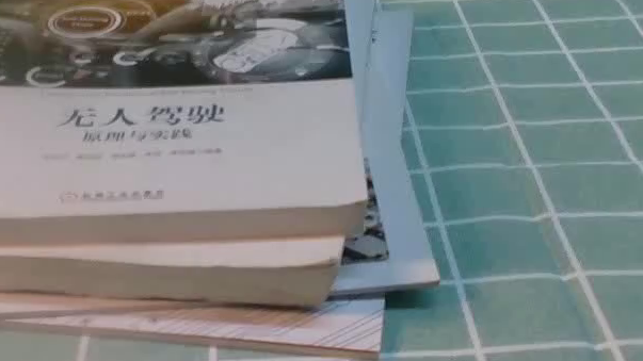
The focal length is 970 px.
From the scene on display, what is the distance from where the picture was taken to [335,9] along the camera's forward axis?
0.43m

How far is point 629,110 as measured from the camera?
1.503 ft

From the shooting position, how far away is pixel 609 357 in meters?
0.33

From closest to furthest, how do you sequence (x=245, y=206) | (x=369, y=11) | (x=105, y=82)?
(x=245, y=206), (x=105, y=82), (x=369, y=11)

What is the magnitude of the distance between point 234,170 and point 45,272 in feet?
0.24

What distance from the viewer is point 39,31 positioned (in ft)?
1.42

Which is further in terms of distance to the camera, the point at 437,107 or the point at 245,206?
the point at 437,107

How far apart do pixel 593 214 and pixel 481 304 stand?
73 millimetres

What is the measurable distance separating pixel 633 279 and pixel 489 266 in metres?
0.05

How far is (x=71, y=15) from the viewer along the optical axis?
0.45 m

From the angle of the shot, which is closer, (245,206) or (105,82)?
(245,206)

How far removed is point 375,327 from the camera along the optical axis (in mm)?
334

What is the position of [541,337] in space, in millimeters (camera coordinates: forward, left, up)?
(334, -76, -54)

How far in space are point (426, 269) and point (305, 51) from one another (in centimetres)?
11.0

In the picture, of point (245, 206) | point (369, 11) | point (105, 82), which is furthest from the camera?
point (369, 11)

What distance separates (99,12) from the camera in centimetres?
44.5

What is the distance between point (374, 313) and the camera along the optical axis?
0.34m

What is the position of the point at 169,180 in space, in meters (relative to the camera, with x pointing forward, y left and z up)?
(0.331, 0.052, 0.000)

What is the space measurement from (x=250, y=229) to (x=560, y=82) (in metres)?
0.23

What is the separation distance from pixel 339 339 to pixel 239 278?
0.04 metres

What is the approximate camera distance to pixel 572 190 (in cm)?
40.7

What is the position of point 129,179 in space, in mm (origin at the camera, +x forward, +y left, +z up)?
(332, 66, 0)

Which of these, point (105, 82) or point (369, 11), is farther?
point (369, 11)
